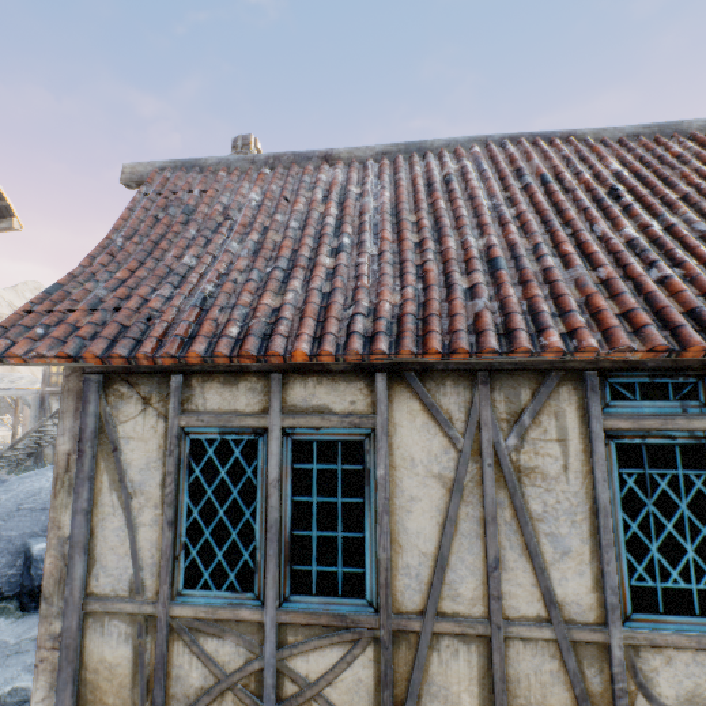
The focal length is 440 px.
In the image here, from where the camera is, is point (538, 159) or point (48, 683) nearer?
point (48, 683)

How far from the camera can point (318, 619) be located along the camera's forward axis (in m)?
3.37

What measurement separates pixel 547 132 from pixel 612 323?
3745 millimetres

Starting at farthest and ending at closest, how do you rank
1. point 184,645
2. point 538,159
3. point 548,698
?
point 538,159 → point 184,645 → point 548,698

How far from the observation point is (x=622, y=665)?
319cm

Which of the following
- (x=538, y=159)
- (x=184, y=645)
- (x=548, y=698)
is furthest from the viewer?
(x=538, y=159)

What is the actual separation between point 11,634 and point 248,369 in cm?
421

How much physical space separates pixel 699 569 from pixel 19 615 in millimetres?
6736

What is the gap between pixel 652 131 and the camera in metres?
5.55

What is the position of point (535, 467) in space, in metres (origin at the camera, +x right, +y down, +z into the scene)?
(1.36, 0.84, 3.38)

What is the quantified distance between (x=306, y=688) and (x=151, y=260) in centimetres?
398

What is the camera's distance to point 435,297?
3.53m

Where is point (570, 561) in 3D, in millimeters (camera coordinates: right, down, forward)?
(1560, 1485, 3308)

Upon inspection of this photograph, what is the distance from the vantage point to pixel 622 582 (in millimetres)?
3269

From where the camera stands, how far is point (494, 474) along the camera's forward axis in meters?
3.40

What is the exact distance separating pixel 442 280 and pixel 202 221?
3.00 metres

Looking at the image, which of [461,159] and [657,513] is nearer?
[657,513]

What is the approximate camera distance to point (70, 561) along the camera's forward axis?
3.55 metres

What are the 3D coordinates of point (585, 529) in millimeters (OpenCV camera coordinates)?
(1678, 1267, 3319)

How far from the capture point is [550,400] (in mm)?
3421

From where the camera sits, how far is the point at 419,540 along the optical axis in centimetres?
340

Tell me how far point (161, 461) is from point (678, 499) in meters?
3.93
